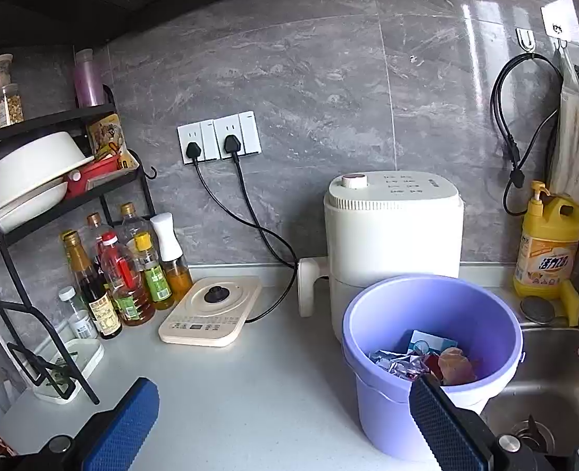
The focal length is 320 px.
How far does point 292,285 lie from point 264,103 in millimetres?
395

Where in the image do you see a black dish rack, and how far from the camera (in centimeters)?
[68,210], 46.1 centimeters

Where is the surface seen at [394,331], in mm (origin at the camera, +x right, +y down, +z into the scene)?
(140, 123, 392)

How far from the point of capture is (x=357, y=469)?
0.294 meters

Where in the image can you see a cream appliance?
(392, 237)

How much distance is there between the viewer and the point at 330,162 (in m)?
0.604

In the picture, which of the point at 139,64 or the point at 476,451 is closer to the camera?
the point at 476,451

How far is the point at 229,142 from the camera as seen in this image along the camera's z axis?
61.0 cm

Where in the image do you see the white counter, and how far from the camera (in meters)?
[261, 440], 0.352 meters

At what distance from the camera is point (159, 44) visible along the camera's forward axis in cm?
56.5

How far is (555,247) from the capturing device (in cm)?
46.1

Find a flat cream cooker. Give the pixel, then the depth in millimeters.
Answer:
(212,312), 607 millimeters

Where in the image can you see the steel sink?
(563, 393)

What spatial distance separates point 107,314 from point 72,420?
0.254 meters

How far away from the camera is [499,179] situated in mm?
527

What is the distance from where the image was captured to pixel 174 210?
71.8 cm

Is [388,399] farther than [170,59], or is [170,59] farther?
[170,59]

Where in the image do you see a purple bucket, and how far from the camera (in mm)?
(431, 362), 318 mm

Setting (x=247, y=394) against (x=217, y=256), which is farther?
(x=217, y=256)

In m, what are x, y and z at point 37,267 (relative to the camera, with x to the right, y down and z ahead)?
(-0.546, 0.045, 0.533)

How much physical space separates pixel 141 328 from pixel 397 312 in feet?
1.758

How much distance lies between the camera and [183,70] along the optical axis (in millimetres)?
583

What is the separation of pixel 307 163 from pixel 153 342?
47.0 centimetres
